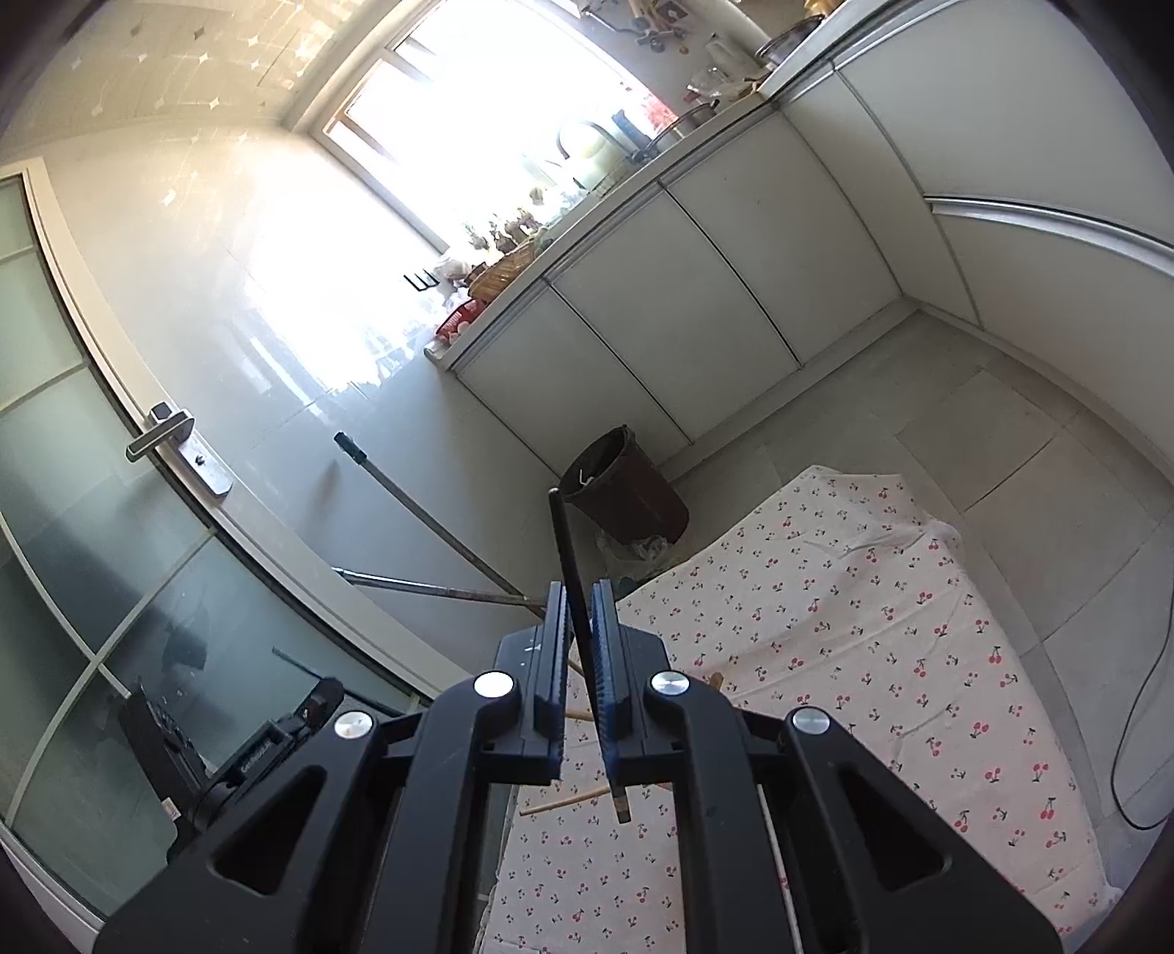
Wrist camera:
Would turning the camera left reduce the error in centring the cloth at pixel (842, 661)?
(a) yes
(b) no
(b)

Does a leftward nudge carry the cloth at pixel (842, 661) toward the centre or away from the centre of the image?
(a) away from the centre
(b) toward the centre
(b)

